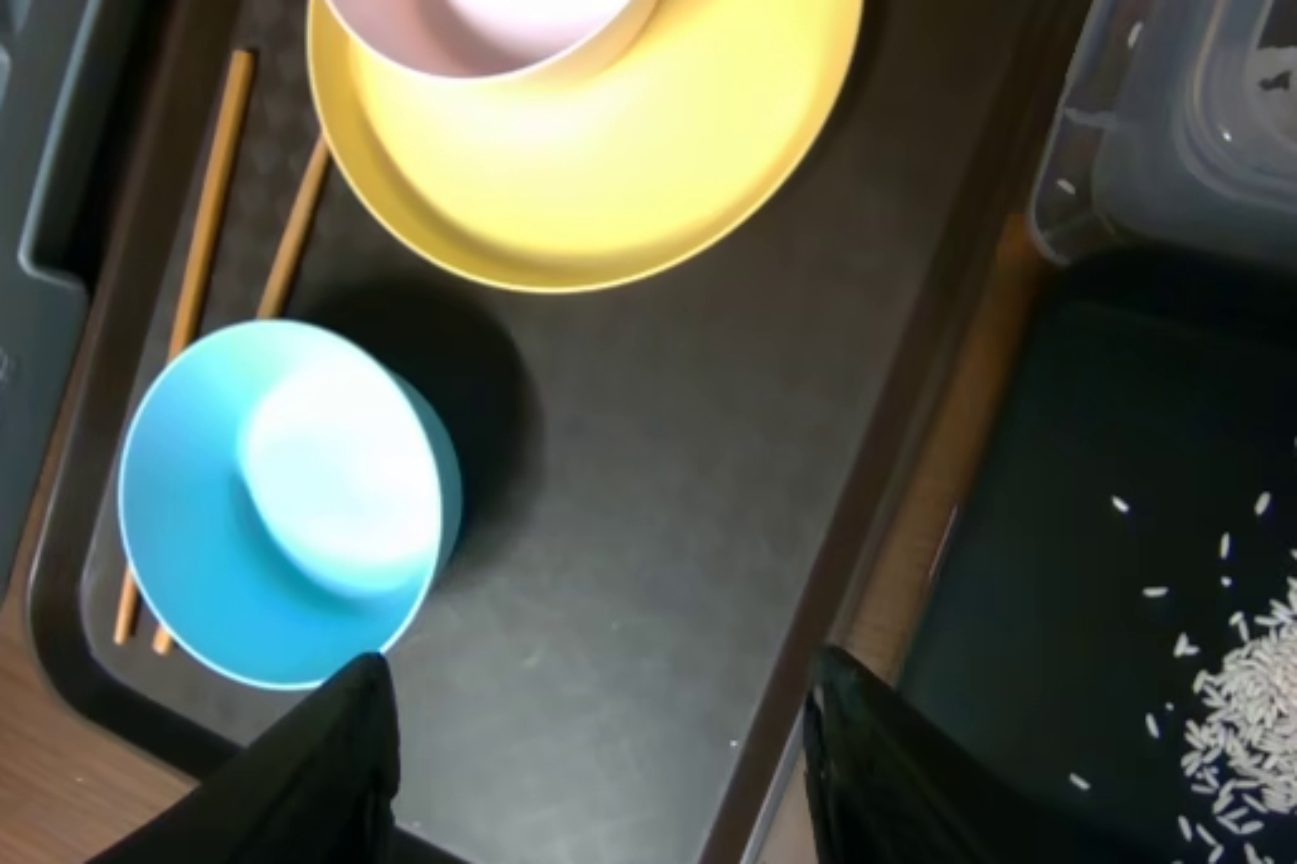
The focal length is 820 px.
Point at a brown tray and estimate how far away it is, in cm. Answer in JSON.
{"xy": [683, 411], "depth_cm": 27.8}
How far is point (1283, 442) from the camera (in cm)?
23.5
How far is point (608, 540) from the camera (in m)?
0.28
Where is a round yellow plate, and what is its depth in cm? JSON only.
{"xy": [555, 185], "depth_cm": 28.2}
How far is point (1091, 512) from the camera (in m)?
0.25
